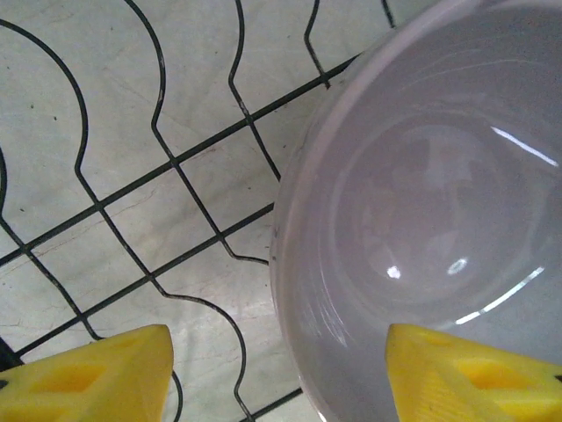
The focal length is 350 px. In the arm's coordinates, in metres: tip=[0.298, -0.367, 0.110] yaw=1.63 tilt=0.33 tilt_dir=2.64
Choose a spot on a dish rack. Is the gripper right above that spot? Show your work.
Dish rack: at (22, 250)
Spot straight below the gripper: (247, 251)
Gap right in the image ≈ -0.106 m
Gap up in the image ≈ 0.005 m
Image right, in the arm's axes = (cos(yaw), sin(yaw)) = (cos(1.63), sin(1.63)) = (-0.059, 0.998)
Image up, in the arm's axes = (-sin(yaw), cos(yaw)) = (-0.998, -0.059)
Move = gap right × image right + gap up × image up = -0.106 × (-0.059, 0.998) + 0.005 × (-0.998, -0.059) = (0.001, -0.106) m
Goal = tip + move = (0.298, -0.367) + (0.001, -0.106) = (0.299, -0.473) m
Length of the move = √(0.001² + (-0.106)²) = 0.106 m
Lined up (within 0.02 m)? 0.106 ≥ 0.02, so no
